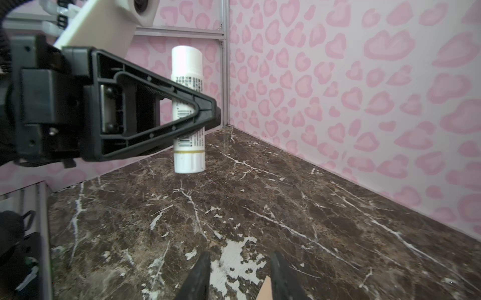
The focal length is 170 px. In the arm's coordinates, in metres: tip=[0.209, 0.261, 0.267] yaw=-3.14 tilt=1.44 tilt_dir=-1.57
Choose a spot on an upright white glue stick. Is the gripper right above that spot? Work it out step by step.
Upright white glue stick: at (186, 66)
Where the gripper would land: below the image
Gap right in the image ≈ -0.039 m
Gap up in the image ≈ 0.088 m
Image right, in the arm's axes = (cos(yaw), sin(yaw)) = (cos(-3.14), sin(-3.14)) = (-1.000, -0.002)
Image up, in the arm's axes = (-sin(yaw), cos(yaw)) = (0.002, -1.000)
Move = gap right × image right + gap up × image up = -0.039 × (-1.000, -0.002) + 0.088 × (0.002, -1.000) = (0.039, -0.088) m
Goal = tip + move = (0.209, 0.261) + (0.039, -0.088) = (0.248, 0.173) m
Distance to move = √(0.039² + (-0.088)²) = 0.096 m
Lined up (within 0.02 m)? 0.096 ≥ 0.02, so no
